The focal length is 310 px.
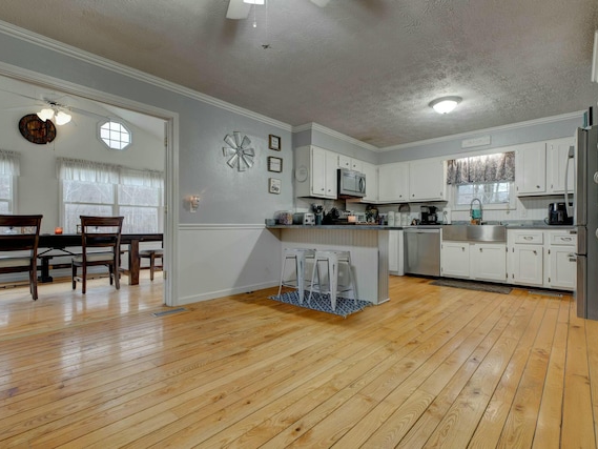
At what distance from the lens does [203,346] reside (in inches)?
91.9

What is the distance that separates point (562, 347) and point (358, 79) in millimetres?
2941

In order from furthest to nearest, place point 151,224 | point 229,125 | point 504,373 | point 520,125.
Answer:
point 151,224 > point 520,125 > point 229,125 > point 504,373

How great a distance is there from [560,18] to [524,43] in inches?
12.9

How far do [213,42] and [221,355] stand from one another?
2.49 m

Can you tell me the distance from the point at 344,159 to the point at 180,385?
444cm

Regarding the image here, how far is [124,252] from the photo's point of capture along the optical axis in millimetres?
5492

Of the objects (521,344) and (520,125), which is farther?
(520,125)

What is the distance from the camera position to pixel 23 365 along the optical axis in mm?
1987

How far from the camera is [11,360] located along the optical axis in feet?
6.75

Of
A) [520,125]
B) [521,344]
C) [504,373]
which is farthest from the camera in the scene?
[520,125]

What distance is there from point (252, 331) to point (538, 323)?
263 cm

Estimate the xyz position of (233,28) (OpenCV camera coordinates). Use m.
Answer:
(-0.52, -1.54, 2.46)

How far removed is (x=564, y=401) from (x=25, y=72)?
13.9 feet

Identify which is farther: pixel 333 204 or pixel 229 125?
pixel 333 204

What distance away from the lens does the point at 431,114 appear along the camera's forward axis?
14.4 ft

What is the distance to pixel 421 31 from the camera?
2.51 metres

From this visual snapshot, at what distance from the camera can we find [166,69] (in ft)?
10.1

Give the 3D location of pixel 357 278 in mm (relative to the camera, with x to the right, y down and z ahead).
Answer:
(684, 627, 3708)

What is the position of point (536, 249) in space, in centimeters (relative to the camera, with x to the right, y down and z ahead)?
(318, 34, 432)

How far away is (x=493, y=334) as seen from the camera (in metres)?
2.66

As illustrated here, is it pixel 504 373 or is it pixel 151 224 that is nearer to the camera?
pixel 504 373

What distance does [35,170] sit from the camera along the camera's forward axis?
5095mm
